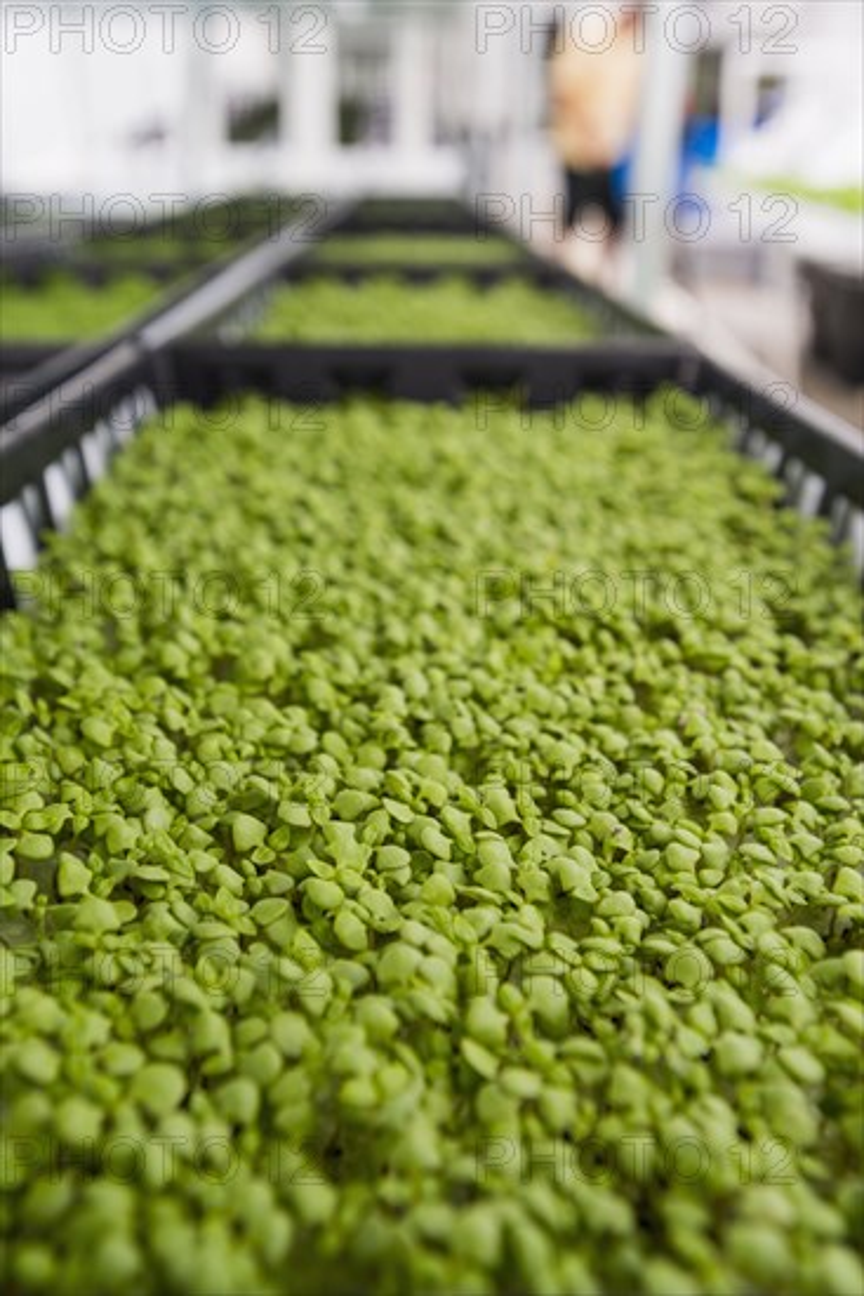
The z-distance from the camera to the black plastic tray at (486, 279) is 1.44 metres.
